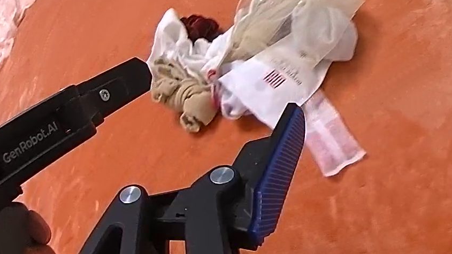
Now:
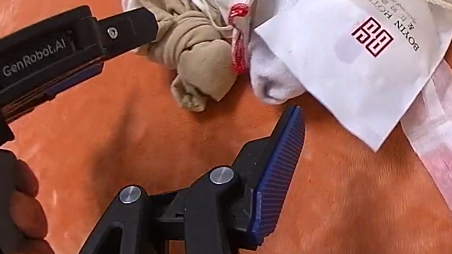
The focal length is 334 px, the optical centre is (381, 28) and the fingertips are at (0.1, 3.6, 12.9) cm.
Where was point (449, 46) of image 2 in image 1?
[322, 81]
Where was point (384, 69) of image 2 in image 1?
[280, 94]
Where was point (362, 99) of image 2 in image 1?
[269, 107]
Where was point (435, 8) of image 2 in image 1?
[306, 62]
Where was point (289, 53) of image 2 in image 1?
[235, 89]
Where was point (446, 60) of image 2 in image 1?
[321, 89]
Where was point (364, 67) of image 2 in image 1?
[269, 92]
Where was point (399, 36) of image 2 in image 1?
[289, 77]
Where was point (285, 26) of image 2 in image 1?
[232, 77]
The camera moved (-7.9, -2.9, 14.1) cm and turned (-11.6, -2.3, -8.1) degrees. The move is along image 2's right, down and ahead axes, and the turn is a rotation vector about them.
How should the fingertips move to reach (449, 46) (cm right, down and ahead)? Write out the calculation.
Match in image 1: (322, 81)
Lens distortion: small
Corrected for the turn = (322, 81) rotated by (11.6, 2.3, 8.1) degrees = (334, 5)
Parallax in x = 334 - 449 = -115 px
Pixels from centre = 334 - 381 = -47 px
Depth = (focal length * move right - pixels from centre * move ahead) / parallax = (334 * (-7.9) - (-47) * 14.1) / (-115) = (-2638.6 - (-662.7)) / (-115) = -1975.9 / (-115) = 17.2 cm
Right of the camera = (x - centre x) * depth / focal length = (449 - 381) * 17.2 / 334 = 3.5 cm
Down from the camera = (y - centre y) * depth / focal length = (46 - 28) * 17.2 / 334 = 0.9 cm
From the fingertips = (right, down, depth) - fingertips = (3.5, 0.9, 17.2) - (0.1, 3.6, 12.9) = (3.4, -2.7, 4.3) cm
Between the fingers? no
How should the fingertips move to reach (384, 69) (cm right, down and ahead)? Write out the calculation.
Match in image 1: (280, 94)
Lens distortion: too large to triangulate
Depth by eye ≈ 13.6 cm
Right of the camera = (x - centre x) * depth / focal length = (384 - 381) * 13.6 / 334 = 0.1 cm
Down from the camera = (y - centre y) * depth / focal length = (69 - 28) * 13.6 / 334 = 1.7 cm
From the fingertips = (right, down, depth) - fingertips = (0.1, 1.7, 13.6) - (0.1, 3.6, 12.9) = (0.0, -1.9, 0.7) cm
Between the fingers? maybe
